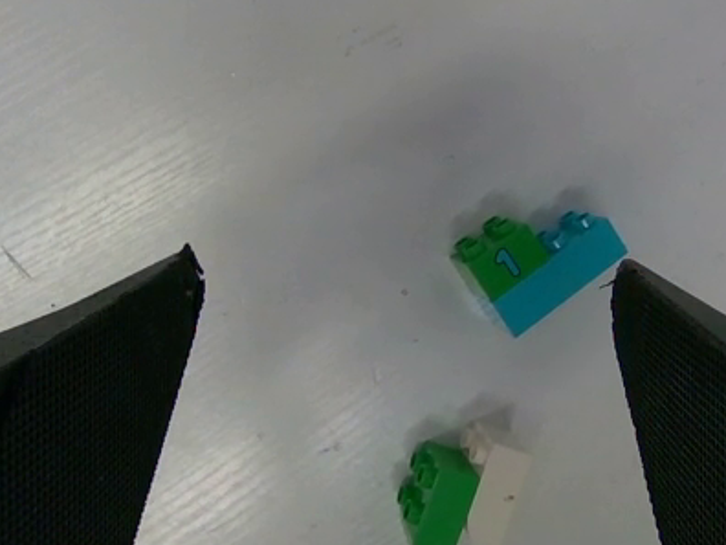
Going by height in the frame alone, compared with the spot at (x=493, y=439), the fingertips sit higher.
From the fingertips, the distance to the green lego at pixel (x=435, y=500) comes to 18.8 cm.
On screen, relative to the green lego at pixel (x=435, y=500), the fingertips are higher.
